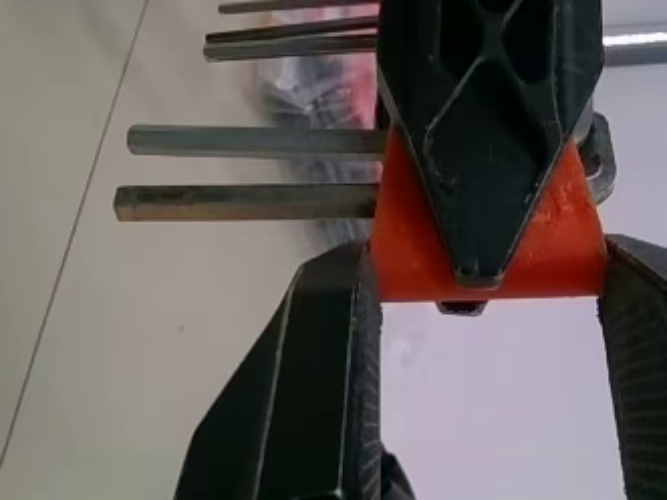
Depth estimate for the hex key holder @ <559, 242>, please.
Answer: 93 millimetres
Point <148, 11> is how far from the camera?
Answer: 388 millimetres
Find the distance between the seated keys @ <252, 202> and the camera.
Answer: 109 millimetres
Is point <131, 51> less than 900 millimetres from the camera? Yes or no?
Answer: Yes
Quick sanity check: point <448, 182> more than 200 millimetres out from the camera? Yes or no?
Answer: No
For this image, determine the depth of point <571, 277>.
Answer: 92 millimetres
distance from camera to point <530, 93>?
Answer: 91 millimetres
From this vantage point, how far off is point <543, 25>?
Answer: 96 millimetres
